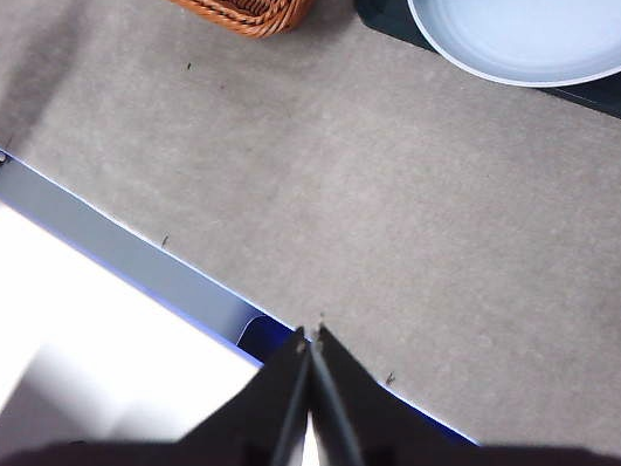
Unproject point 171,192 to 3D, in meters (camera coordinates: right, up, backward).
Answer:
(-0.120, 0.035, -0.454)

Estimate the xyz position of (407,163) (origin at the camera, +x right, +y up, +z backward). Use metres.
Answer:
(0.071, 0.051, -0.385)

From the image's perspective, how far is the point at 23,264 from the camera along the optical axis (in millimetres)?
500

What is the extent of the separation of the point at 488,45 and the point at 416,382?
0.240m

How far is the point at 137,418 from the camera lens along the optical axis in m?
0.423

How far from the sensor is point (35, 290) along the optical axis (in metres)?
0.487

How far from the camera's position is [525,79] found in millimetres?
352

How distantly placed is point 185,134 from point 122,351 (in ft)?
0.633

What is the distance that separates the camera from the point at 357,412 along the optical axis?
87 millimetres

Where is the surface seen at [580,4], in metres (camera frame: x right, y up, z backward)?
(0.182, 0.154, -0.359)

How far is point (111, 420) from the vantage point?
0.430m

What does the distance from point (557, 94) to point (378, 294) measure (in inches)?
7.12

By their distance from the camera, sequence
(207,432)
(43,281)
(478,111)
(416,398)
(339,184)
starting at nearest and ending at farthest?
(207,432), (416,398), (478,111), (339,184), (43,281)

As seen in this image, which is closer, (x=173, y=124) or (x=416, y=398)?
(x=416, y=398)

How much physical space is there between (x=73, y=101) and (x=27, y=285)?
18.0 cm

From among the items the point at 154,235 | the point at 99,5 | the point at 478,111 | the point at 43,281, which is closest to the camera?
the point at 478,111

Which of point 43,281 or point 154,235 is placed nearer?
point 154,235

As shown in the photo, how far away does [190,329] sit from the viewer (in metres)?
0.429

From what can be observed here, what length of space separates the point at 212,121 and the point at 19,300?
247mm

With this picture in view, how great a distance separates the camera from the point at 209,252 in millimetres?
429

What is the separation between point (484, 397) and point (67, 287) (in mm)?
363

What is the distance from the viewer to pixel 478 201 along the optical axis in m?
0.362

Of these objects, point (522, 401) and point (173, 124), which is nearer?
point (522, 401)
